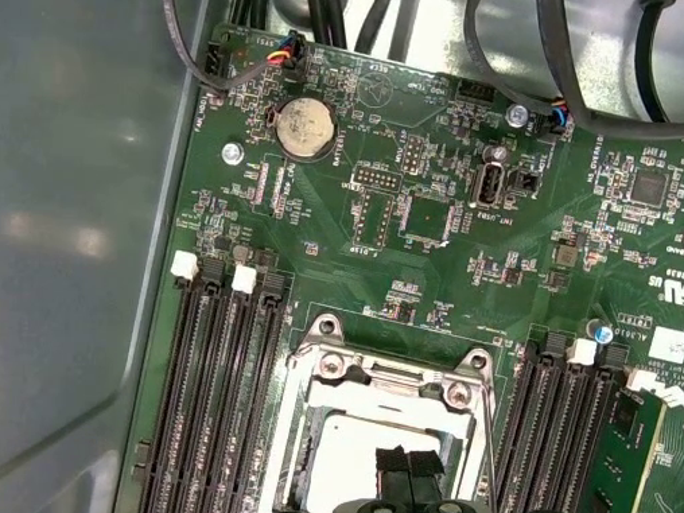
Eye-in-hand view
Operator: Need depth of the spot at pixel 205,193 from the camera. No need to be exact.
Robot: 19 cm.
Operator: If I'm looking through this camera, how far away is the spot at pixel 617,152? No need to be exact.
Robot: 18 cm.
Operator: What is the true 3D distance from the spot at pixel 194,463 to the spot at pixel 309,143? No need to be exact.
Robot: 12 cm.
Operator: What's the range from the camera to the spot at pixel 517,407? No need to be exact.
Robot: 19 cm.
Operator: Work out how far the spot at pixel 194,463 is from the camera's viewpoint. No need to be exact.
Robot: 20 cm.
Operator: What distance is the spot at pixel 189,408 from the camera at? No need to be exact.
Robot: 20 cm.
